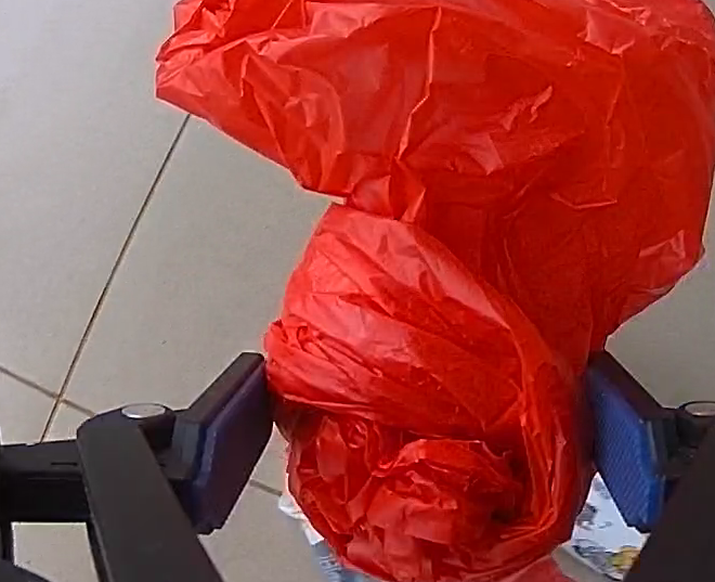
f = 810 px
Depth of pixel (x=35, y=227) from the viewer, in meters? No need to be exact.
0.44m.
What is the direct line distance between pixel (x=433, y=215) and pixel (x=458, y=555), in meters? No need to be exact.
0.06m.
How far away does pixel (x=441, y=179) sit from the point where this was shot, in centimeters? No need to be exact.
13cm.
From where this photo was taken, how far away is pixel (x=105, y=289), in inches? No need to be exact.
17in.
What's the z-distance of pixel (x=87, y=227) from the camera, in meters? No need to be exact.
0.44m.
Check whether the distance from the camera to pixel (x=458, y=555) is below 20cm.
Yes.
